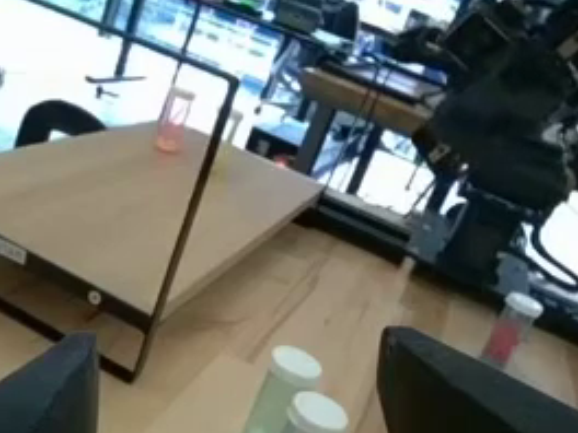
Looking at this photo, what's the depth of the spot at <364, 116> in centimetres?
205.8 centimeters
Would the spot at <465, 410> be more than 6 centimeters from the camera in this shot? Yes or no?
Yes
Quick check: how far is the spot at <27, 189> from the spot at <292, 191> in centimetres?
31.3 centimeters
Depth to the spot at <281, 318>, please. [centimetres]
54.8 centimeters
